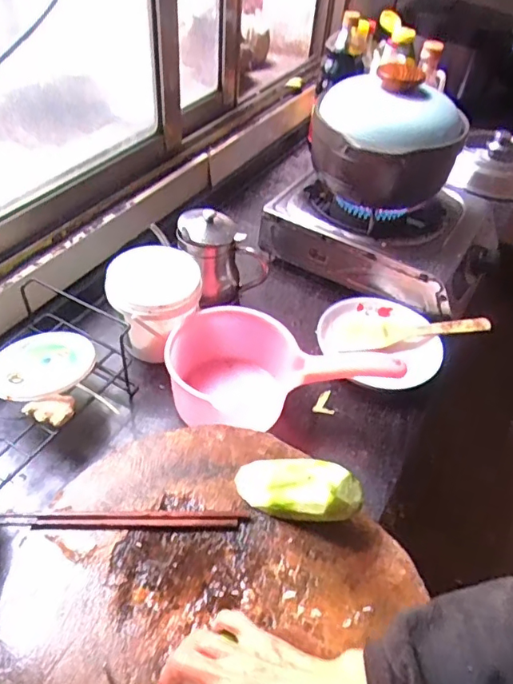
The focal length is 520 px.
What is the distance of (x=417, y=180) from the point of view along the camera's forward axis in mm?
770

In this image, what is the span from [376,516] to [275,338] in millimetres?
266

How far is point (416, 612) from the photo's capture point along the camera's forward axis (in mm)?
365

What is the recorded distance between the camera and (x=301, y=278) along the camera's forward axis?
888mm

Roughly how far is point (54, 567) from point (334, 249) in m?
0.597

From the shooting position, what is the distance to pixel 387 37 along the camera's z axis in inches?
46.85

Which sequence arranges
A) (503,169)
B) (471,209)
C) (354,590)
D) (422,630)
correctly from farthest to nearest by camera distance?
(503,169)
(471,209)
(354,590)
(422,630)

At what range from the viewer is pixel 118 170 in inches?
32.61

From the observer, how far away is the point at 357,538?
0.522 m

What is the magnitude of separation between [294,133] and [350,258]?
0.484m

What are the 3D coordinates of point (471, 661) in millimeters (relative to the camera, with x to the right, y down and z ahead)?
(134, 199, 325)

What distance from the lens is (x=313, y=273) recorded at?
0.877 metres

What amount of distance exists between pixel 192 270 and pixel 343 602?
0.445 meters

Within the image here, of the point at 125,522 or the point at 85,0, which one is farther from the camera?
the point at 85,0

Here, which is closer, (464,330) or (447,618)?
(447,618)

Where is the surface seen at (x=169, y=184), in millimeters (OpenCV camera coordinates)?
(-155, -282, 933)

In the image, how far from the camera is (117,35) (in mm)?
840

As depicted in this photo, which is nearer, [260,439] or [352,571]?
[352,571]

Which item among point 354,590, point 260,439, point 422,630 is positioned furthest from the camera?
point 260,439

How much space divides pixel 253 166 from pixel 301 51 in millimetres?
456

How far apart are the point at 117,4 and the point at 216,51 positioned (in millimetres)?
249

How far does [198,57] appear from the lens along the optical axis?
103.3 cm

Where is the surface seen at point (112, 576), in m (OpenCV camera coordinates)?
(-0.134, 0.217, 0.484)
